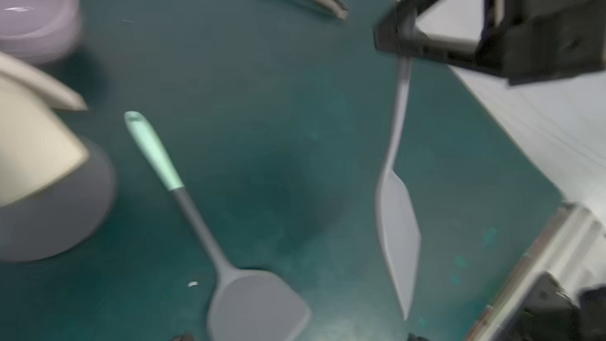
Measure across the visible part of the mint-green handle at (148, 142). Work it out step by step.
Actual size ≈ 11.5 cm
Endpoints: (129, 111), (176, 189)
Size in the image = √((176 − 129)² + (189 − 111)²) = 91 px
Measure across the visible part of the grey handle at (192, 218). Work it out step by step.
Actual size ≈ 11.0 cm
Endpoints: (174, 189), (227, 272)
Size in the image = √((227 − 174)² + (272 − 189)²) = 98 px
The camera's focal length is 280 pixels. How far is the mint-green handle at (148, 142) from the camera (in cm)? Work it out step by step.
Distance = focal length × actual size / size in the image = 280 × 11.5 / 91 = 35.4 cm
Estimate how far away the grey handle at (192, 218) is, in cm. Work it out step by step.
Distance = focal length × actual size / size in the image = 280 × 11.0 / 98 = 31.4 cm
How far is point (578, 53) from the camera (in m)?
0.10
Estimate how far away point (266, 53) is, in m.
0.45
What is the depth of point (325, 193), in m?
0.38
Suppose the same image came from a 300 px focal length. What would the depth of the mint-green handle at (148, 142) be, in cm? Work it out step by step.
Distance = focal length × actual size / size in the image = 300 × 11.5 / 91 = 37.9 cm
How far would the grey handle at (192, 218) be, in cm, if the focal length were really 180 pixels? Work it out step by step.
Distance = focal length × actual size / size in the image = 180 × 11.0 / 98 = 20.2 cm
